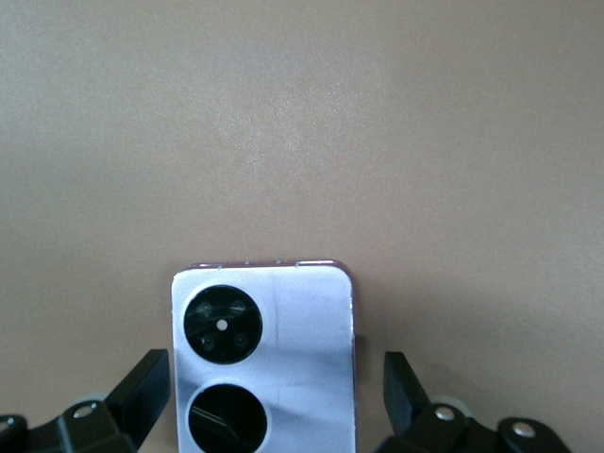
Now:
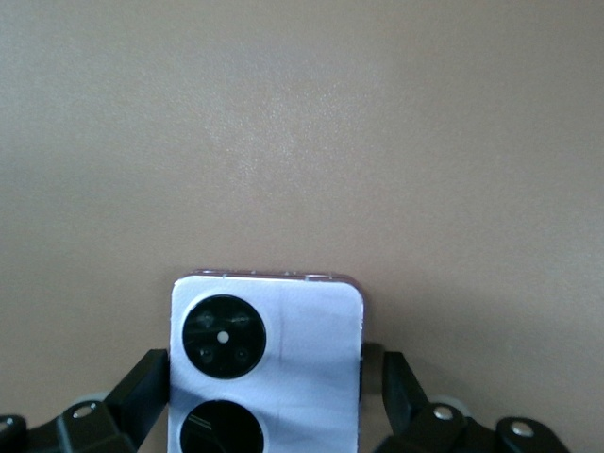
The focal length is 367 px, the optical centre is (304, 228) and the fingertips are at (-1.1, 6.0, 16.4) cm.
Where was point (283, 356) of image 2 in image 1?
[279, 339]
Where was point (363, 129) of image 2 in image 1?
[366, 126]
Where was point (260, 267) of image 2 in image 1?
[264, 258]
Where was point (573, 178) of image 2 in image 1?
[566, 174]
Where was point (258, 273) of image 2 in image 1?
[251, 263]
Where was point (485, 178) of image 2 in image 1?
[482, 174]
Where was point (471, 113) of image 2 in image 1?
[469, 111]
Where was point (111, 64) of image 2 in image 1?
[125, 62]
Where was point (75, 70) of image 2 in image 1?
[90, 67]
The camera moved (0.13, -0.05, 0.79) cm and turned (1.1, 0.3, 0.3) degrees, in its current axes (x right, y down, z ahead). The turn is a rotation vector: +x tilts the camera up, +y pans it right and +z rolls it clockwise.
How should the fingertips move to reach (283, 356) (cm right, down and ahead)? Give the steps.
Same point in image 1: (279, 339)
Lens distortion: small
Corrected for the turn = (279, 339) rotated by (-1.1, -0.3, -0.3) degrees = (278, 347)
Parallax in y = 347 − 356 = -9 px, too small to triangulate
Depth ≈ 13.5 cm
Right of the camera = (x − centre x) × depth / focal length = (283 − 304) × 13.5 / 367 = -0.8 cm
Down from the camera = (y − centre y) × depth / focal length = (356 − 228) × 13.5 / 367 = 4.7 cm
Offset = (right, down, depth) − fingertips = (-0.8, 4.7, 13.5) − (-1.1, 6.0, 16.4) = (0.3, -1.3, -2.9) cm
Between the fingers? maybe
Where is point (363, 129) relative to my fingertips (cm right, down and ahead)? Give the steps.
Same point in image 1: (366, 126)
Lens distortion: small
Corrected for the turn = (366, 126) rotated by (-1.1, -0.3, -0.3) degrees = (363, 133)
Parallax in y = 133 − 129 = 4 px, too small to triangulate
Depth ≈ 15.3 cm
Right of the camera = (x − centre x) × depth / focal length = (363 − 304) × 15.3 / 367 = 2.5 cm
Down from the camera = (y − centre y) × depth / focal length = (129 − 228) × 15.3 / 367 = -4.1 cm
Offset = (right, down, depth) − fingertips = (2.5, -4.1, 15.3) − (-1.1, 6.0, 16.4) = (3.6, -10.1, -1.1) cm
Between the fingers? no
